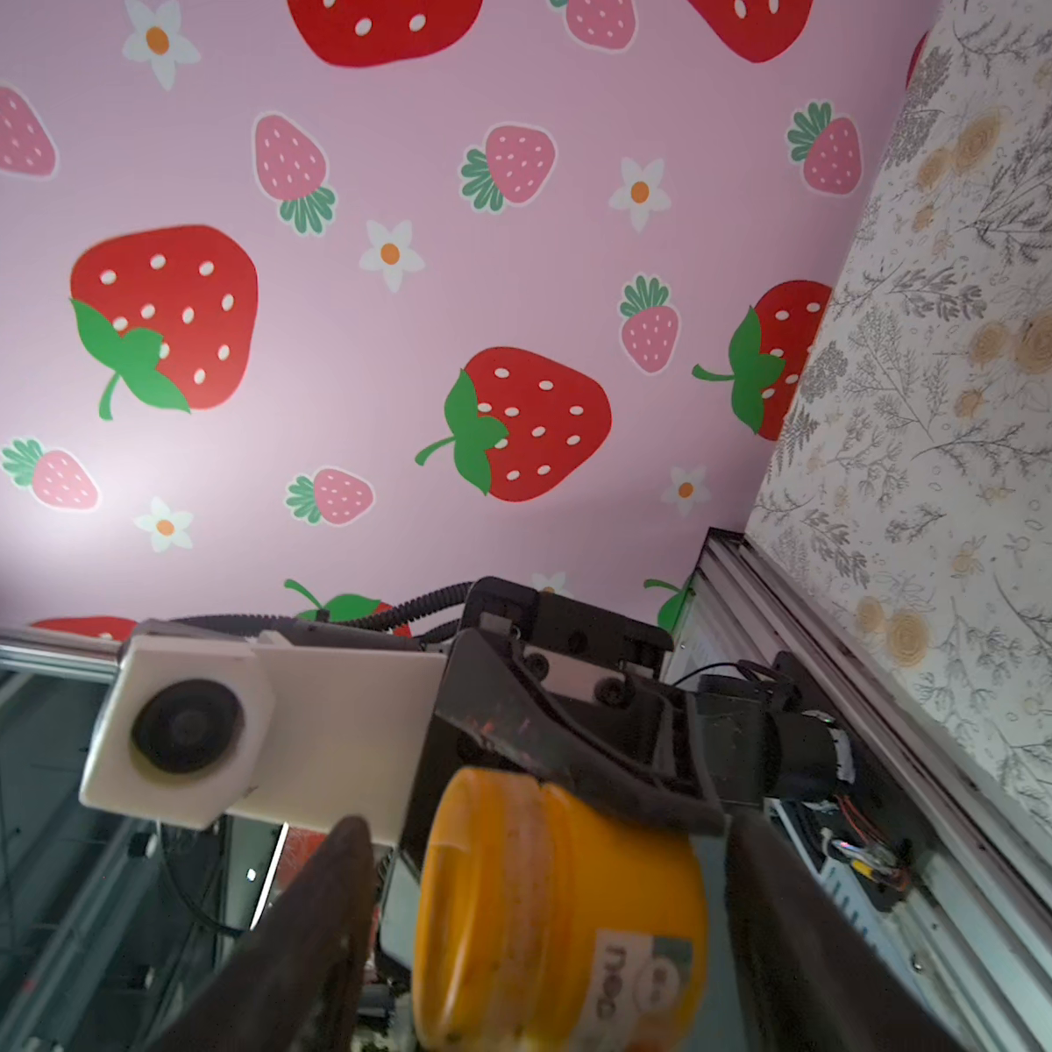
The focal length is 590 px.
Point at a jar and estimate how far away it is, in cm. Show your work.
Position in the image: (561, 911)
Edges: (419, 910), (707, 910)
Size in pixels = 707 - 419 = 288 px
Physical size ≈ 4.0 cm
Depth = focal length · physical size / size in pixels = 590 · 4.0 / 288 = 8.2 cm
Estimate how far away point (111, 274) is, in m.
0.57
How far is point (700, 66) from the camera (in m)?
0.56
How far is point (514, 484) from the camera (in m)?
0.70
